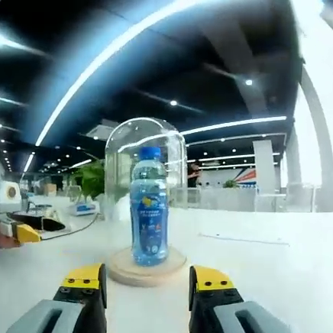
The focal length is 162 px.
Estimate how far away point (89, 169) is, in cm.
62.9
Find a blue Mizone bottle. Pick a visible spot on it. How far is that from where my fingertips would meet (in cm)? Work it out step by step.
Where the fingertips would meet: pixel (161, 254), depth ≈ 12.8 cm
Blue Mizone bottle: pixel (149, 206), depth ≈ 25.3 cm
Forward = object depth - fingertip depth = 25.3 - 12.8 = 12.5 cm
Right of the fingertips ≈ -0.8 cm
Down from the fingertips ≈ -2.7 cm
Distance = sqrt(forward^2 + right^2 + down^2) = sqrt(12.5^2 + (-0.8)^2 + (-2.7)^2) = 12.8 cm
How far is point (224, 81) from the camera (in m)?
2.25
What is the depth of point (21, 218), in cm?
25.2
